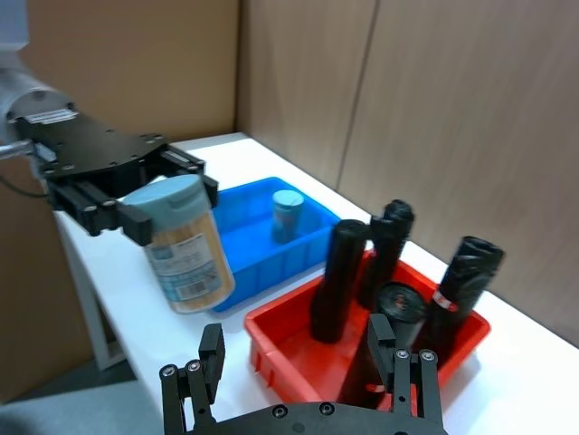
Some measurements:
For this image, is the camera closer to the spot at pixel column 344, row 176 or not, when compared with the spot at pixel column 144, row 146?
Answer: No
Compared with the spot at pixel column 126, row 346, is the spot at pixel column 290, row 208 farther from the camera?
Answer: Yes
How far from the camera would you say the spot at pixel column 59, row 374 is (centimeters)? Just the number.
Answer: 102
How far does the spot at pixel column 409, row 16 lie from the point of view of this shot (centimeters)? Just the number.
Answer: 55
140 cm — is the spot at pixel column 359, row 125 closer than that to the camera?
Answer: Yes
